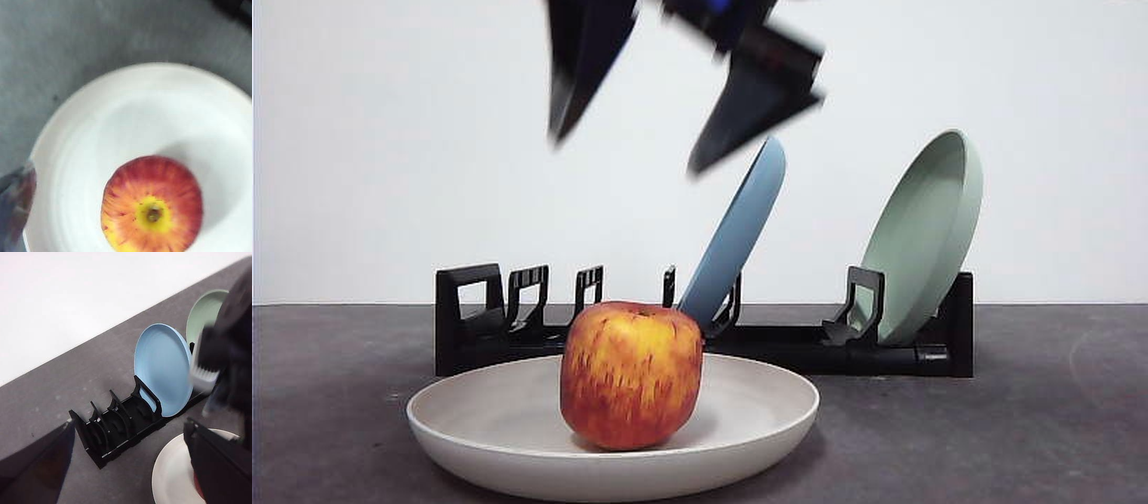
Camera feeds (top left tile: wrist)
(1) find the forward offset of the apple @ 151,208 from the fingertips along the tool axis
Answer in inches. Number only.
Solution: 2.2
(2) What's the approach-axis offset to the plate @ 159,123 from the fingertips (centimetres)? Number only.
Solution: 14.1
